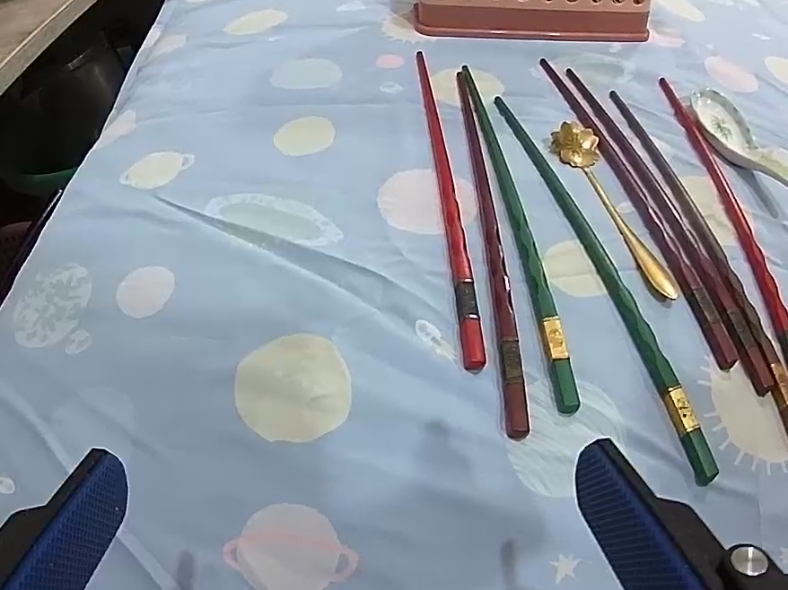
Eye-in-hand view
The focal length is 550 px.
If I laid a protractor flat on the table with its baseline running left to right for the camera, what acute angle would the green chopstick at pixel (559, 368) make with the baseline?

85°

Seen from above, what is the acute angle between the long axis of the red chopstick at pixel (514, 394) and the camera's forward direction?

3°

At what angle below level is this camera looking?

53°

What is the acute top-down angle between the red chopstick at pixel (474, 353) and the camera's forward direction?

0°

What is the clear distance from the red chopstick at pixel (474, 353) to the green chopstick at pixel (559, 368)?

19 millimeters

